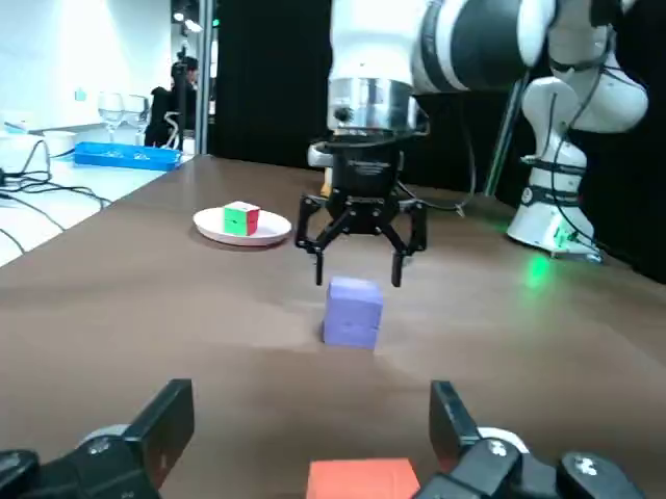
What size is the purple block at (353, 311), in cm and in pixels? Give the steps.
Actual span ≈ 7.7 cm
Opposite edges: (349, 346), (357, 280)
Span in pixels = √((357 − 349)² + (346 − 280)²) = 66 px
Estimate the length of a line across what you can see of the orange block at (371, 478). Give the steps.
Actual span ≈ 6.4 cm
Opposite edges: (308, 478), (416, 478)
Span in pixels = 416 − 308 = 108 px
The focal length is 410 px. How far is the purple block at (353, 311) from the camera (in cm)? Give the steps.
Depth = focal length × actual span ÷ span in pixels = 410 × 7.7 ÷ 66 = 47.8 cm
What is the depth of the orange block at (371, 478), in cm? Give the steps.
Depth = focal length × actual span ÷ span in pixels = 410 × 6.4 ÷ 108 = 24.3 cm
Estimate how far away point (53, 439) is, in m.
0.295
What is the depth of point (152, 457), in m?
0.110
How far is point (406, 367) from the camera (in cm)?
44.7
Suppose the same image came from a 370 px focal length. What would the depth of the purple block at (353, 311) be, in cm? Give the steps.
Depth = focal length × actual span ÷ span in pixels = 370 × 7.7 ÷ 66 = 43.2 cm
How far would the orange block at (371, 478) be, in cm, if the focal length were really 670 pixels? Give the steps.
Depth = focal length × actual span ÷ span in pixels = 670 × 6.4 ÷ 108 = 39.7 cm
